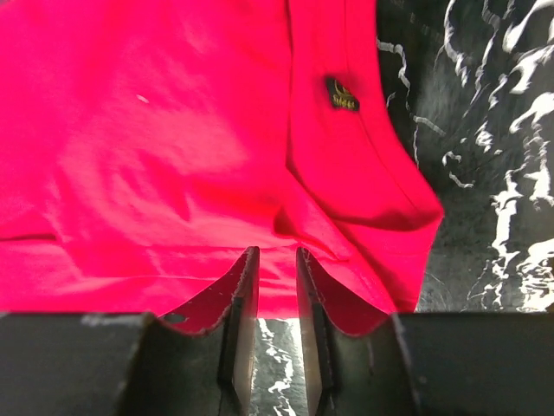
So how far away from us is the surface at x=406, y=20 in this picture in inches? No need to be exact. Format: JSON
=> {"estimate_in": 6}
Work out how far the small black tag at pixel x=343, y=94 is from the camera's viewpoint. Use inches. No need to be exact. Format: JSON
=> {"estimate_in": 6}
between the surface at x=513, y=206 and the surface at x=115, y=172 which is further from camera
Format: JSON
=> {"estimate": "surface at x=115, y=172"}
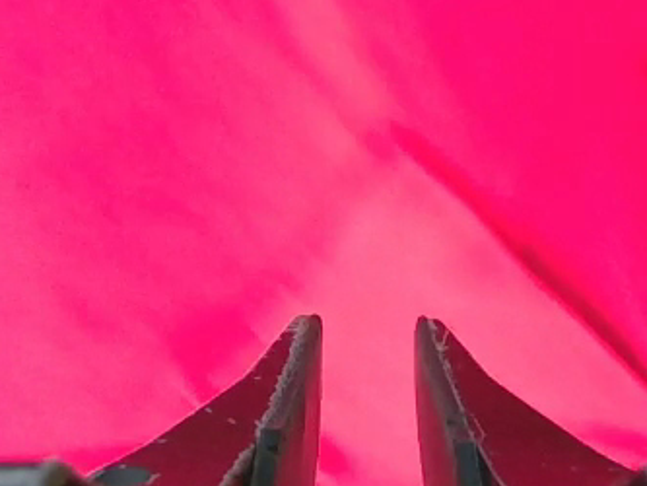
So how far away from us is the shirt at pixel x=329, y=113 in this picture in inches? No need to be exact. Format: JSON
=> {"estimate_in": 13}
Work out how far the surface at x=609, y=380 is from the camera's viewpoint. Use inches. No need to be exact. Format: JSON
=> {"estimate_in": 12}
between the surface at x=300, y=263 and the surface at x=436, y=51 which is further from camera
Format: JSON
=> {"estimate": "surface at x=300, y=263"}
